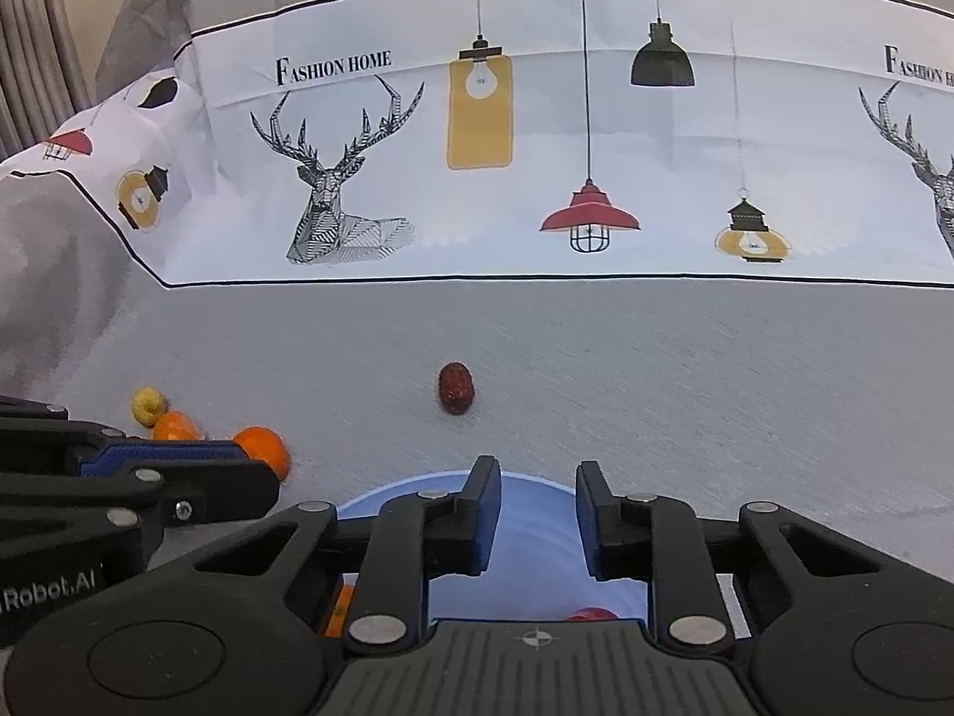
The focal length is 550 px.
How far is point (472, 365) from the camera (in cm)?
35.1
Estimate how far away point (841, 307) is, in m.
0.37
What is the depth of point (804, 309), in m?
0.37
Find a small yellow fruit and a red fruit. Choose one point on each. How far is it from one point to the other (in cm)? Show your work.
Small yellow fruit: pixel (150, 404), depth ~ 31.1 cm
Red fruit: pixel (457, 387), depth ~ 31.7 cm
Difference in the image plane ~ 22.6 cm
Depth difference = 31.7 - 31.1 = 0.6 cm
Distance = sqrt(difference in the image plane**2 + depth difference**2) = sqrt(22.6**2 + 0.6**2) = 22.6 cm
